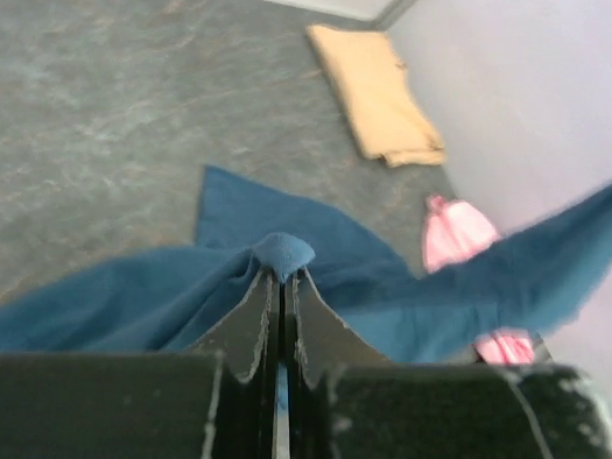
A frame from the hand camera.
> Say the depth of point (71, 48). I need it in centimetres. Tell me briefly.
The camera is separated from point (71, 48) by 51 centimetres.
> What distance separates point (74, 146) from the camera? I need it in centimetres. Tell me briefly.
From where the picture was taken, point (74, 146) is about 47 centimetres away.
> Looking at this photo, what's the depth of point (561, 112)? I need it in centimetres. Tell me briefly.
Point (561, 112) lies at roughly 80 centimetres from the camera.
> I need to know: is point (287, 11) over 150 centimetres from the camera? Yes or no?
No.
